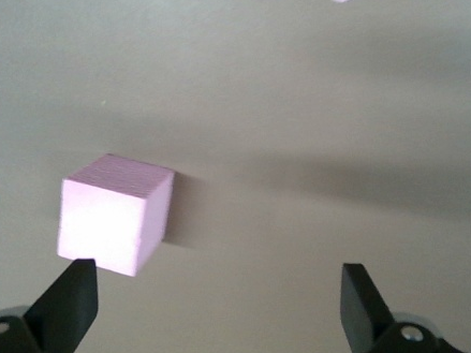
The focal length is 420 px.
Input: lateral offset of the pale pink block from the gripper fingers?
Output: The lateral shift required before the jaws line up with the pale pink block is 7.9 cm left.
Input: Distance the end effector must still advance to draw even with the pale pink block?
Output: The axial distance from the jaws to the pale pink block is 11.8 cm.
